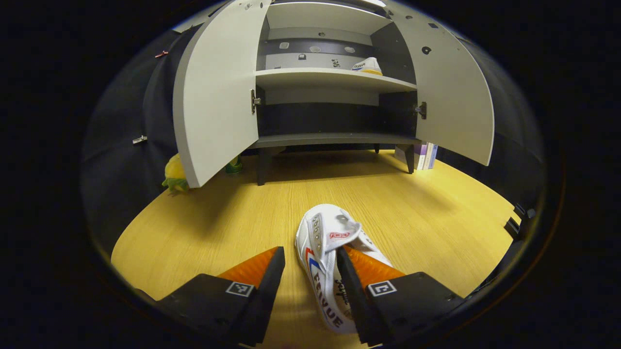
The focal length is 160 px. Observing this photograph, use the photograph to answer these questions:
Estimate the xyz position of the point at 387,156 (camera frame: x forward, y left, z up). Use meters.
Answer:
(0.595, -0.328, 0.091)

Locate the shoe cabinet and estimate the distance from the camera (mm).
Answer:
(330, 78), 324 mm

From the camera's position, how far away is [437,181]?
37.0 centimetres

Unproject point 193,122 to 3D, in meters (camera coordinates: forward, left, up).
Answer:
(0.100, 0.102, 0.053)

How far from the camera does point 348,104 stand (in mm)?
546

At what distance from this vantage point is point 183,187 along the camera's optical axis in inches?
13.04

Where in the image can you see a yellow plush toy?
[173,175]

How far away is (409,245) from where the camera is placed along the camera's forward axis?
185 millimetres

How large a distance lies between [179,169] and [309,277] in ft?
1.452

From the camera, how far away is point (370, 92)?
1.688 feet

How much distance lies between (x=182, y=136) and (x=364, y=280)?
0.616ft

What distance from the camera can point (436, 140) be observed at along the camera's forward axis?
294 mm

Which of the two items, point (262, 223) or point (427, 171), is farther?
point (427, 171)

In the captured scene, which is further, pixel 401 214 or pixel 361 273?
pixel 401 214

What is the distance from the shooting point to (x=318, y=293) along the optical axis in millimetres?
113

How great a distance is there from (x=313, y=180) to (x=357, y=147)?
0.359m

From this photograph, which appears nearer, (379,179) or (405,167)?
(379,179)

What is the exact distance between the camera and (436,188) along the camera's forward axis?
336 millimetres

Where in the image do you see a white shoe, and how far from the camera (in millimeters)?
[325,237], 159 millimeters

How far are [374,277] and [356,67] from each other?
0.527 metres
